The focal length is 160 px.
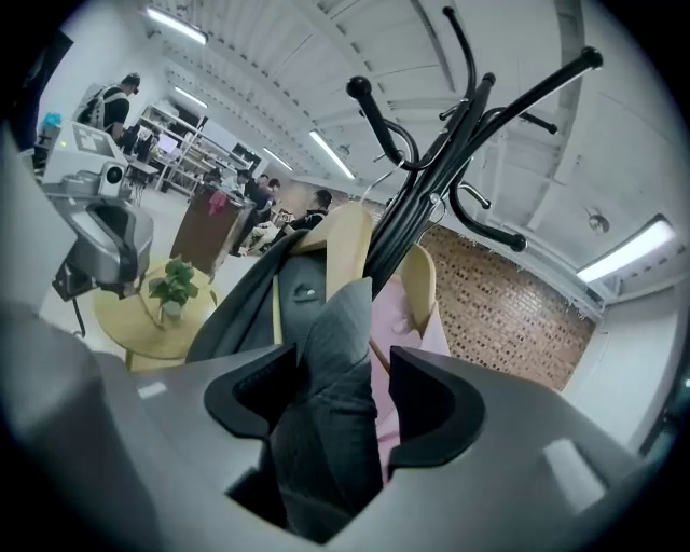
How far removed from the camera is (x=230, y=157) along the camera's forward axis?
3912mm

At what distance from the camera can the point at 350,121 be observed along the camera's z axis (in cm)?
188.9

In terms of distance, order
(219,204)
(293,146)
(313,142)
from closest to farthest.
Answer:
(219,204) < (313,142) < (293,146)

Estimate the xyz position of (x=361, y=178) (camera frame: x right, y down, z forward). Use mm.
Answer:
(407, -2182, 3509)

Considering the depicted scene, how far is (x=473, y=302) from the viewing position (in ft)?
5.938

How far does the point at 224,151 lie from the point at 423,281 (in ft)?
21.173

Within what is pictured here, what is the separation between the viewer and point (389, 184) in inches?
119.97

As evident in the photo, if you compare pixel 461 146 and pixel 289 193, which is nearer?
pixel 461 146

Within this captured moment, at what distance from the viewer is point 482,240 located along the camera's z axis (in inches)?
73.36

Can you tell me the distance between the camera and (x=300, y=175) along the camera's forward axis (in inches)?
201.32

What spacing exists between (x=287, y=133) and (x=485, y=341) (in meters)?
5.575

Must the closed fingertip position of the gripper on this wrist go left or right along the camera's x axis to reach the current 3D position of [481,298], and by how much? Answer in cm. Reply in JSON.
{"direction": "right", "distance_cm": 182.6}

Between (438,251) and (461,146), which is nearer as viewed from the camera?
(461,146)

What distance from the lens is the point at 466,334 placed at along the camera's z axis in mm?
1753

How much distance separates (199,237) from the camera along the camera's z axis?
3.666 feet

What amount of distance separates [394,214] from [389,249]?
40 mm

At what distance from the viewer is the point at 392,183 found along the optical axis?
2.918 m

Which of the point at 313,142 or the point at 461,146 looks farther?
the point at 313,142

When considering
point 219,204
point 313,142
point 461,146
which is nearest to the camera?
point 461,146

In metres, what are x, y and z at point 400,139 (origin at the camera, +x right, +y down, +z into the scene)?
(0.714, -1.675, 1.672)

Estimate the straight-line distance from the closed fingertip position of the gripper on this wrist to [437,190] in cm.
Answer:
17.9

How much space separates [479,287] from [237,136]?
22.670 feet

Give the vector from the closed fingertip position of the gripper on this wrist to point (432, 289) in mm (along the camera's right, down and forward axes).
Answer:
(102, -33, 54)

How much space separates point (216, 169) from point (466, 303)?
265.76 inches

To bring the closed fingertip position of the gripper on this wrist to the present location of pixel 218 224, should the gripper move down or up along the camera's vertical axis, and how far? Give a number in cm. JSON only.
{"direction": "up", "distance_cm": 46.0}

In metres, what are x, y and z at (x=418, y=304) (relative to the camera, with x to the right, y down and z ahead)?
(0.084, 0.038, 0.172)

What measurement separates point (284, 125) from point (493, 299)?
5.135m
